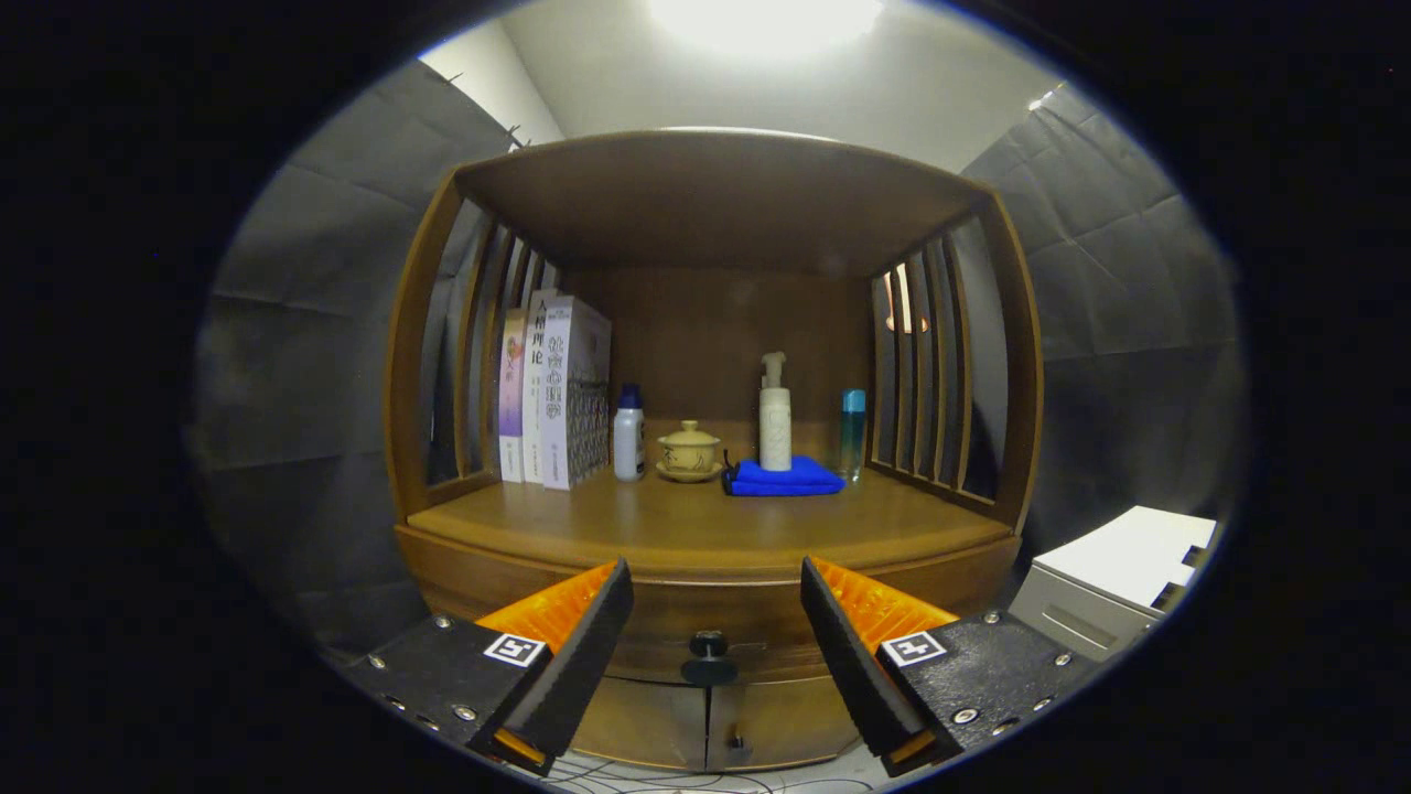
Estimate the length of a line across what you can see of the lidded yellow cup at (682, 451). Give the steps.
True size ≈ 7.9 cm
Opposite edges: (659, 451), (722, 451)
Apparent size = 722 − 659 = 63 px
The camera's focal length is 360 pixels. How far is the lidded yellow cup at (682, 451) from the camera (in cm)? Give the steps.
Depth = focal length × true size ÷ apparent size = 360 × 7.9 ÷ 63 = 45.1 cm
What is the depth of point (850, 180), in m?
0.258
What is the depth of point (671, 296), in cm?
54.8
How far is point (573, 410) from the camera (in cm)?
39.2
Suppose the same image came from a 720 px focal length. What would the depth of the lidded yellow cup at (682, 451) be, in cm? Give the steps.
Depth = focal length × true size ÷ apparent size = 720 × 7.9 ÷ 63 = 90.3 cm
